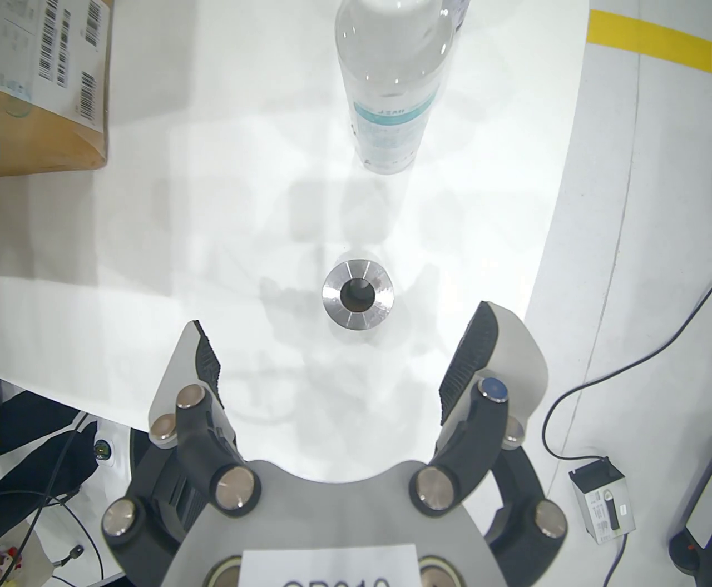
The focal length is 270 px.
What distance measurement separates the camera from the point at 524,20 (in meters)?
0.152

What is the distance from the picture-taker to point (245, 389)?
8.72 inches

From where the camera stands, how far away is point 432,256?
7.23 inches

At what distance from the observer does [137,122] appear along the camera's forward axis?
199 millimetres

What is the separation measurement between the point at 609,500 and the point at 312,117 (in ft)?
3.723

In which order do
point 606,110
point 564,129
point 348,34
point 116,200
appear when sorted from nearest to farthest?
point 348,34 → point 564,129 → point 116,200 → point 606,110

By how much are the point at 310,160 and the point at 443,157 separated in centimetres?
9.0

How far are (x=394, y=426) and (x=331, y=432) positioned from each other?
0.050 meters

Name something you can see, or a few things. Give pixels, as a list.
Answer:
- clear bottle [391, 83]
- small metal cylinder [358, 294]

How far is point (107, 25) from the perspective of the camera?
178 millimetres

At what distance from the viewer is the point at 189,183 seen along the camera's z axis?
7.89 inches

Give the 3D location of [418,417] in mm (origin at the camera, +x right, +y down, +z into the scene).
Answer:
(51, 94, 203)

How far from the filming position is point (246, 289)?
0.681ft

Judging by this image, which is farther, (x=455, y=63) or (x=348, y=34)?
(x=455, y=63)

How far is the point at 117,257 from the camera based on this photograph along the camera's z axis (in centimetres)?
21.9

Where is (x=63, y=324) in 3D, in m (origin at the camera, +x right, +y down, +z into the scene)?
(-0.270, 0.028, 0.238)

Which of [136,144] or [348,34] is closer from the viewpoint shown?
[348,34]

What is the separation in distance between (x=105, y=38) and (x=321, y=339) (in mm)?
291
